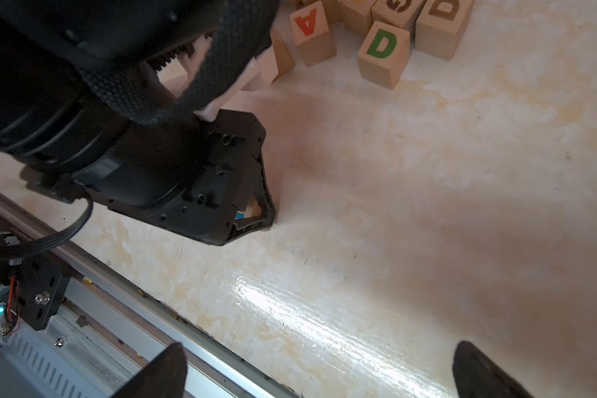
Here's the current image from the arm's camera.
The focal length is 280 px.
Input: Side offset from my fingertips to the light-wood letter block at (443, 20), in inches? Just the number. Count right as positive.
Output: 3.5
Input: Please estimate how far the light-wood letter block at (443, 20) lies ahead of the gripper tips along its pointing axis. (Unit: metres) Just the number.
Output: 0.164
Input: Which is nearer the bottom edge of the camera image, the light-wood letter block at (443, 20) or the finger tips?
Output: the finger tips
